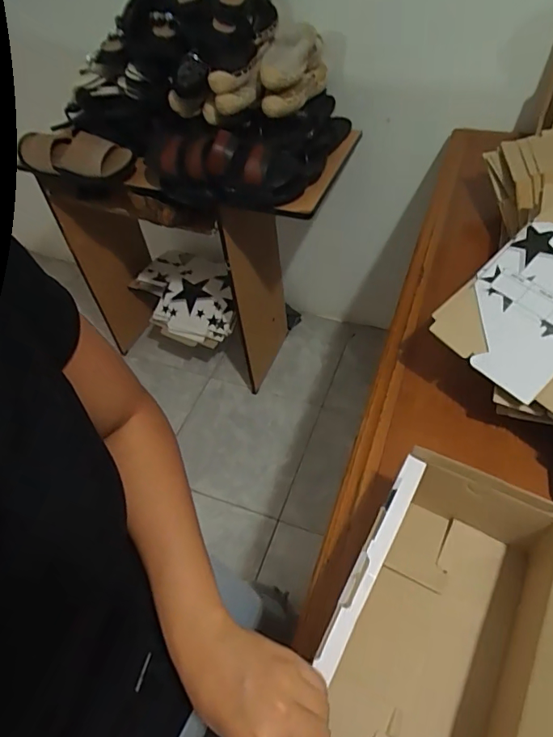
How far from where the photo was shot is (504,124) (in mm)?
1099

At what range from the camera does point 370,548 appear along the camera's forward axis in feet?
1.445

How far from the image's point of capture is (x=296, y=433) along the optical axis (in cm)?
153.1

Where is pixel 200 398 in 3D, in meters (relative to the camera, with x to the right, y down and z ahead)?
(-0.250, 0.100, 1.605)

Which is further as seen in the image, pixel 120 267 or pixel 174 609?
pixel 120 267

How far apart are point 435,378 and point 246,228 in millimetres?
693

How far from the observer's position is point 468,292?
1.988ft

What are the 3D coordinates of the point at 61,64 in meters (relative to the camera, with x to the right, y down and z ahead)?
(-0.497, -0.702, 1.118)

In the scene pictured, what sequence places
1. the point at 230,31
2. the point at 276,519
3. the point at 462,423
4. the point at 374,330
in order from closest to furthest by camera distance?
1. the point at 462,423
2. the point at 230,31
3. the point at 276,519
4. the point at 374,330

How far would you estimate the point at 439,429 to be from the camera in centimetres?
63.0

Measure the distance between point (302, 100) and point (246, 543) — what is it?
3.664ft

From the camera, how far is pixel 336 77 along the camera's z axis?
1.184 m

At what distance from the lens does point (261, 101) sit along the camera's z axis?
37.56 inches

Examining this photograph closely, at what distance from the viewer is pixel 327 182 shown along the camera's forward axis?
1042 mm

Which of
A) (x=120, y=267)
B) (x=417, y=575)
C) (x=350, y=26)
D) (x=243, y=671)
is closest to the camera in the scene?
(x=243, y=671)

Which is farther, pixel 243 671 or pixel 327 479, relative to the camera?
pixel 327 479

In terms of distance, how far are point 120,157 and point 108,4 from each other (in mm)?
315

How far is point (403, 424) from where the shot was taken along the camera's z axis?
25.33 inches

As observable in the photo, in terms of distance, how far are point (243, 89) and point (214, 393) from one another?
932mm

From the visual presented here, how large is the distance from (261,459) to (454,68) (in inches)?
43.15

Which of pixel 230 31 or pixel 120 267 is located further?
pixel 120 267

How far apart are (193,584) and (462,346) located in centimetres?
40.9

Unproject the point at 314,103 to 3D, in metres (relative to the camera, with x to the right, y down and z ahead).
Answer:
(0.083, -0.583, 1.068)
